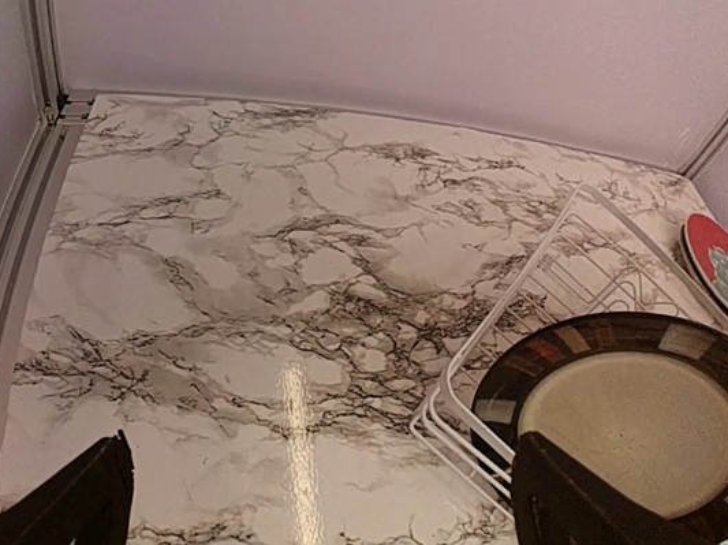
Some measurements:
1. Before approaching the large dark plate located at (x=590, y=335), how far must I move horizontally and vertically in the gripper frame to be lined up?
Right: 15.3 cm / down: 6.0 cm.
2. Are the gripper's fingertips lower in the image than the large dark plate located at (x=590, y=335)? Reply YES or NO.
YES.
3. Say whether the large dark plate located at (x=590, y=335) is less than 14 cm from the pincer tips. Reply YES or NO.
NO.
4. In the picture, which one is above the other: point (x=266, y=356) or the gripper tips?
Point (x=266, y=356).
